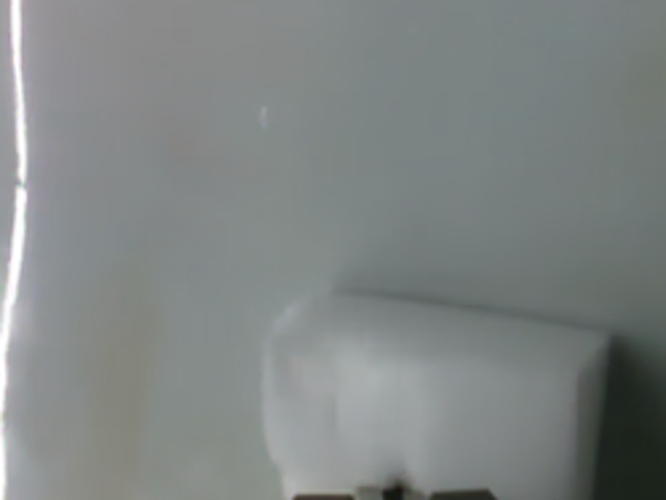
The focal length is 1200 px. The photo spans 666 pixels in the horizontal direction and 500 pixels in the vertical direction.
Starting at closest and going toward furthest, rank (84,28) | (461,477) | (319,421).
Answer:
(461,477) < (319,421) < (84,28)

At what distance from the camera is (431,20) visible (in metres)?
0.251

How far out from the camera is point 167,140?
28.0cm

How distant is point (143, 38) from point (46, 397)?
9.3 centimetres

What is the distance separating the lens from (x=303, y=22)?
262 millimetres

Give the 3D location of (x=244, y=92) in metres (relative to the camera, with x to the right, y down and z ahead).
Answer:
(-0.020, -0.035, 0.270)

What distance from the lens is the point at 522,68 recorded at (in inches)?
9.66

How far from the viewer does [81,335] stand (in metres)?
0.298

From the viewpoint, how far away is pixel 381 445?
0.242m

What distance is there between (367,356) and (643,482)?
64mm

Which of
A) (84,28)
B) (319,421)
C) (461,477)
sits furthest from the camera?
(84,28)

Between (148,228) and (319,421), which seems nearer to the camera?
(319,421)

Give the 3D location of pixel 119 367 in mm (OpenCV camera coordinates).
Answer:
(-51, 28, 296)

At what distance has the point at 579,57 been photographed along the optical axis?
24.1 centimetres

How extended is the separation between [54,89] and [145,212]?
0.037 meters

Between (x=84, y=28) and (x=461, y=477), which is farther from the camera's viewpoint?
(x=84, y=28)

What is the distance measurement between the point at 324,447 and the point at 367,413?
0.014 m

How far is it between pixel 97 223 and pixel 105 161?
15 millimetres

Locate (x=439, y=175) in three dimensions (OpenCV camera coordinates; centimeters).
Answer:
(2.3, -1.6, 25.6)

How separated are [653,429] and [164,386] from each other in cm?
11.5

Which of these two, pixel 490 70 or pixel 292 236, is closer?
pixel 490 70

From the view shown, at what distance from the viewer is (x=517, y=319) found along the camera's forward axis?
251mm

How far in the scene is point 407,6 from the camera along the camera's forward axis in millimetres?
252
